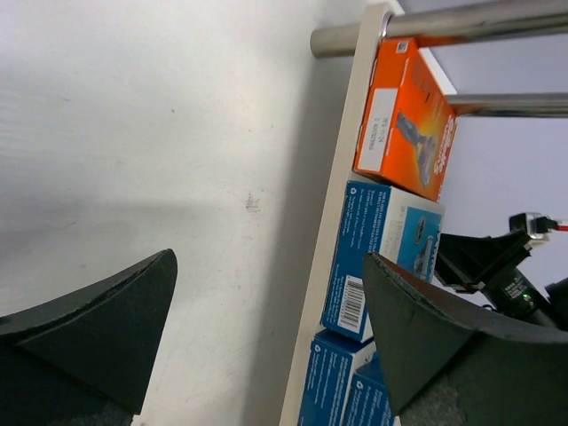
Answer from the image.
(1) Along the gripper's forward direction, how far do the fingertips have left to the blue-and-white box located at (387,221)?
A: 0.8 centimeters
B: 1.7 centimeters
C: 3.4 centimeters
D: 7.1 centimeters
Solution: D
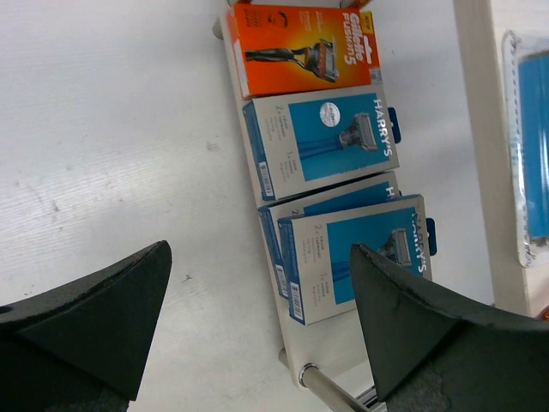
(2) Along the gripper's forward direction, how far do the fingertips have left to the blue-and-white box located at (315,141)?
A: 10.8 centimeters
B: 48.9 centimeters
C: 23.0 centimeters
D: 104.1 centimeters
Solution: C
